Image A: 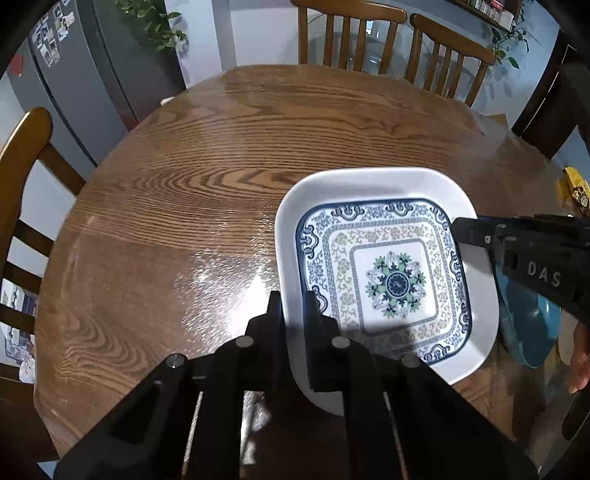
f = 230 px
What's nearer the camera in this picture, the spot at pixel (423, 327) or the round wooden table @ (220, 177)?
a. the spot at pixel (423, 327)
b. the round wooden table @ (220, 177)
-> a. the spot at pixel (423, 327)
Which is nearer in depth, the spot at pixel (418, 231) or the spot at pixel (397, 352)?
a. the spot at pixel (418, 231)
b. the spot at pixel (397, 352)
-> b. the spot at pixel (397, 352)
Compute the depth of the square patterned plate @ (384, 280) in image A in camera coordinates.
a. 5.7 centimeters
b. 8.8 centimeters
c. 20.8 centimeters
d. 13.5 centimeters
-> d. 13.5 centimeters
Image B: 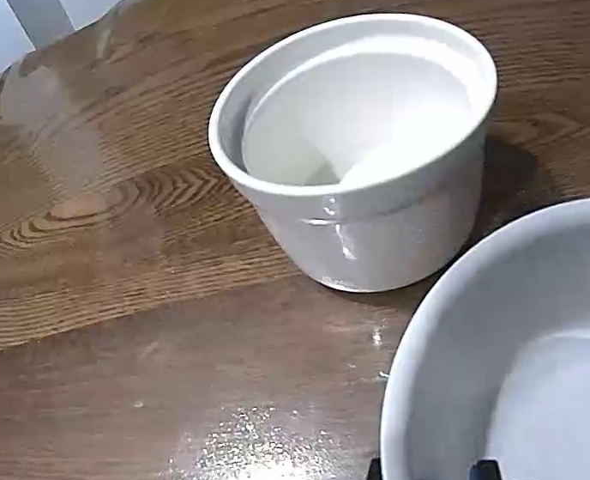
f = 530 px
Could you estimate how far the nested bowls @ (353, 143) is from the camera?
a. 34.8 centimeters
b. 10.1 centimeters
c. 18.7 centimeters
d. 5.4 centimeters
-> c. 18.7 centimeters
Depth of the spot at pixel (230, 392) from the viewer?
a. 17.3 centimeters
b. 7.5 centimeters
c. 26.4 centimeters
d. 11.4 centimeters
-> a. 17.3 centimeters
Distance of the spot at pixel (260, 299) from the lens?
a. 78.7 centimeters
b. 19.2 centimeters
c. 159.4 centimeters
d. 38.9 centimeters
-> b. 19.2 centimeters
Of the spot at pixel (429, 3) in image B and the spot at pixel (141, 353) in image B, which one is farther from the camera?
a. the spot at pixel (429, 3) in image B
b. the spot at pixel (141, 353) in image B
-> a. the spot at pixel (429, 3) in image B
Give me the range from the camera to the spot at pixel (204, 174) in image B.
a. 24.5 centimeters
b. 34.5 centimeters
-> a. 24.5 centimeters
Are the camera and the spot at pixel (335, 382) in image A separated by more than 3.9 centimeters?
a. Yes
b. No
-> a. Yes
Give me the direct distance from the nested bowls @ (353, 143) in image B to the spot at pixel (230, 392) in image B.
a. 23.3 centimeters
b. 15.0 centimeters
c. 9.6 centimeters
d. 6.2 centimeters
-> c. 9.6 centimeters
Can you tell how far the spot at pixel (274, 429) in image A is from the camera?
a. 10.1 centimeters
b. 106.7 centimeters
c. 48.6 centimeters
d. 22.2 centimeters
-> a. 10.1 centimeters
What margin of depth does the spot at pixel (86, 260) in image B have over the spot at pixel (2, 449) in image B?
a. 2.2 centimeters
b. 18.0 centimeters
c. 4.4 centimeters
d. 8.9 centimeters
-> c. 4.4 centimeters
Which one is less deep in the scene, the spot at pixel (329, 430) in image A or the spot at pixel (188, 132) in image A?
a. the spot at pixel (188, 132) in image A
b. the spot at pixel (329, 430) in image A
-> b. the spot at pixel (329, 430) in image A
